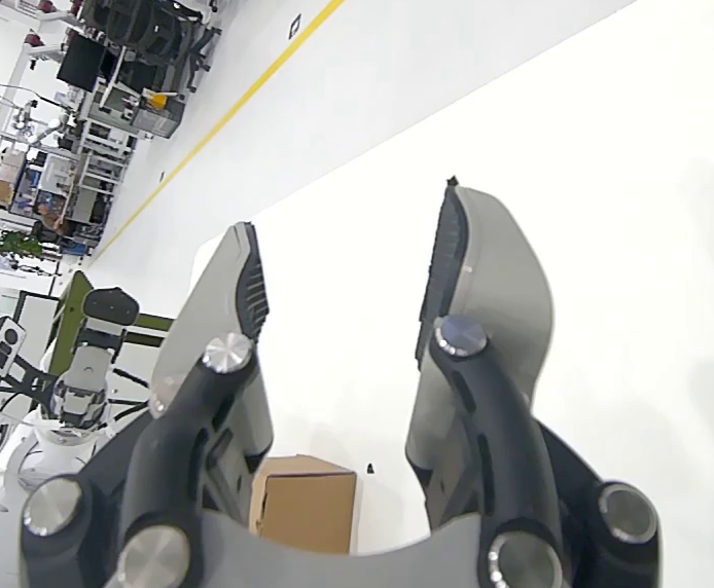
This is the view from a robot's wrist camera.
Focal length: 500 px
The estimated depth of the carton at pixel column 305, row 503 from the camera is 39 cm.
The estimated depth of the spot at pixel column 386, row 417 from the camera is 40 cm.
The estimated depth of the spot at pixel column 604, row 259 from the camera is 26 cm.
The estimated depth of the spot at pixel column 477, row 226 from the camera is 10 cm.
The estimated depth of the spot at pixel column 144, row 54 from the camera is 338 cm.
